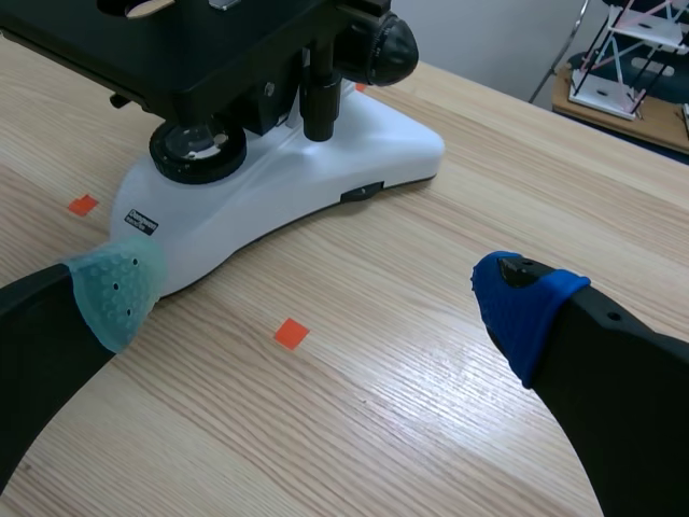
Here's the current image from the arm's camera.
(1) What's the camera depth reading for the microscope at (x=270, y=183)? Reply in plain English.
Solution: Looks like 12.1 inches.
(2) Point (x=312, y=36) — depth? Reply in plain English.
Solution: Around 8.8 inches.
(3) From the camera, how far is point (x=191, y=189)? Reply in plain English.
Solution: Its depth is about 11.1 inches.
